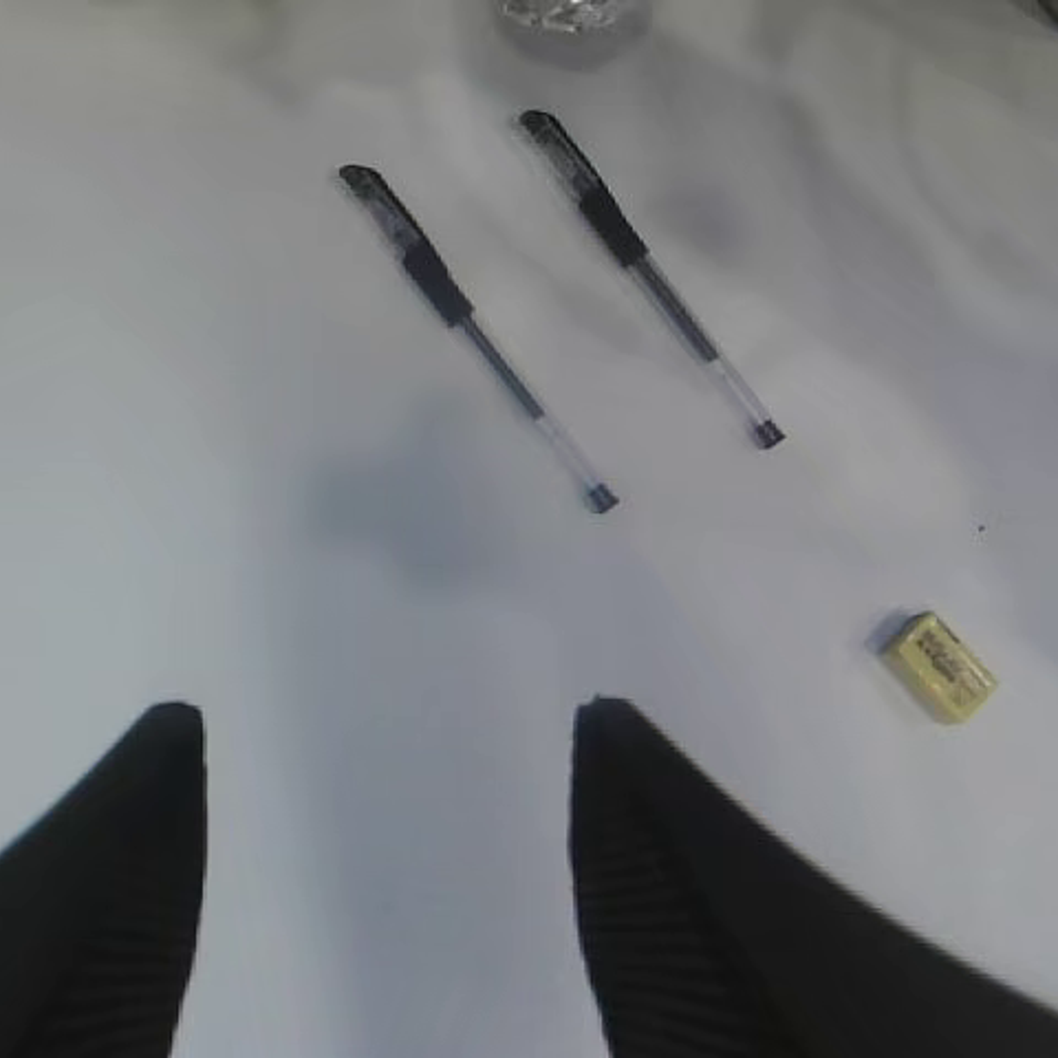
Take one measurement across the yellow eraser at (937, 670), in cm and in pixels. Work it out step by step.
True span ≈ 2.4 cm
Endpoints: (915, 693), (965, 643)
Span in pixels = √((965 - 915)² + (693 - 643)²) = 71 px
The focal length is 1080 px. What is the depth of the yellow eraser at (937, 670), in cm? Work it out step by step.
Distance = focal length · true span / span in pixels = 1080 · 2.4 / 71 = 36.5 cm
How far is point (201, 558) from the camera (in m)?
0.343
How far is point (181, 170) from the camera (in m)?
0.377
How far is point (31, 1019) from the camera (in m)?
0.065
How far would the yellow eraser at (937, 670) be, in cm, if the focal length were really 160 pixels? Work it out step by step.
Distance = focal length · true span / span in pixels = 160 · 2.4 / 71 = 5.4 cm
